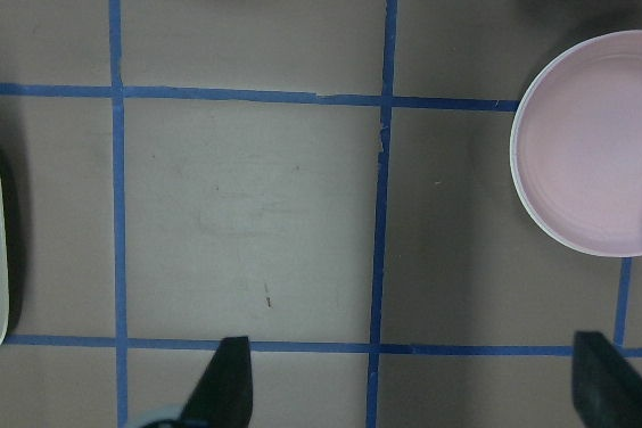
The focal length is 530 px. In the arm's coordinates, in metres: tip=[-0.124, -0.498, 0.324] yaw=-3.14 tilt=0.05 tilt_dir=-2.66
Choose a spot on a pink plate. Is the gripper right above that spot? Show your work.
Pink plate: pixel (600, 174)
Where the gripper would land: (367, 186)
Gap right in the image: about 0.218 m
Gap up in the image: about 0.007 m
Image right, in the arm's axes = (cos(yaw), sin(yaw)) = (cos(-3.14), sin(-3.14)) = (-1.000, -0.002)
Image up, in the arm's axes = (-sin(yaw), cos(yaw)) = (0.002, -1.000)
Move = gap right * image right + gap up * image up = 0.218 * (-1.000, -0.002) + 0.007 * (0.002, -1.000) = (-0.218, -0.007) m
Goal = tip + move = (-0.124, -0.498) + (-0.218, -0.007) = (-0.342, -0.505) m
Length of the move = sqrt((-0.218)^2 + (-0.007)^2) = 0.218 m
Lined up (within 0.02 m)? 0.218 >= 0.02, so no
